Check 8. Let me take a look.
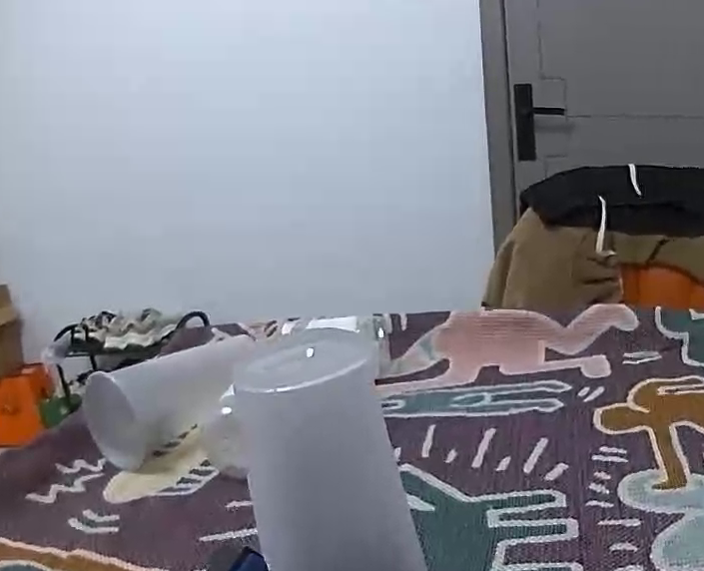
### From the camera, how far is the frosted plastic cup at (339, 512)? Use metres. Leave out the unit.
0.23

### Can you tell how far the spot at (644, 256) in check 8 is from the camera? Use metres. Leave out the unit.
1.11

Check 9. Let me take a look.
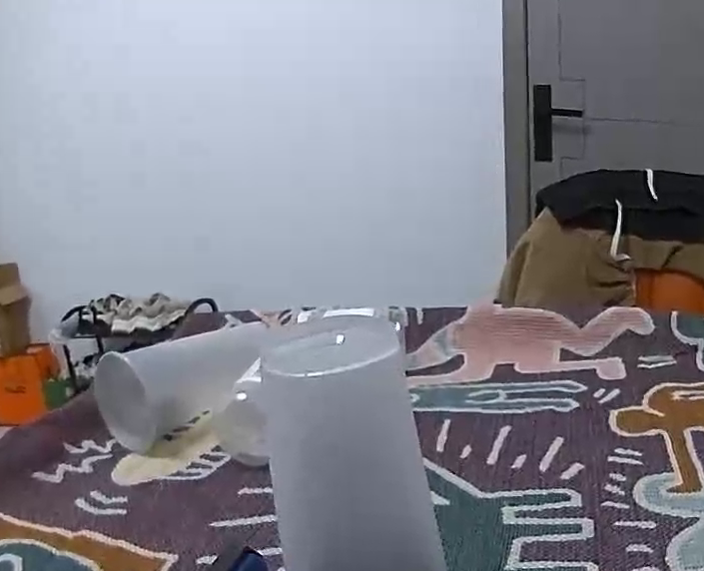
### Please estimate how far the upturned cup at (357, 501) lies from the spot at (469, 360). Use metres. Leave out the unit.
0.42

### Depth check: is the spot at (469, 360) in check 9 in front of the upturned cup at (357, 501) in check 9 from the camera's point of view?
nope

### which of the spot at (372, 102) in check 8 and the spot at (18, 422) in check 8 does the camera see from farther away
spot at (18, 422) in check 8

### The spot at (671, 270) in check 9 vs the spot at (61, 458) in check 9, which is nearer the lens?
spot at (61, 458) in check 9

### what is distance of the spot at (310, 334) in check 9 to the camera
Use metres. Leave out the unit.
0.25

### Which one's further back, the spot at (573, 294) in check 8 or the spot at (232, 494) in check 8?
spot at (573, 294) in check 8

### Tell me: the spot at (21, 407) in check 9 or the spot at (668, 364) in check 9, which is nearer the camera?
spot at (668, 364) in check 9

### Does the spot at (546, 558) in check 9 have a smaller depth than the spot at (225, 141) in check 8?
yep

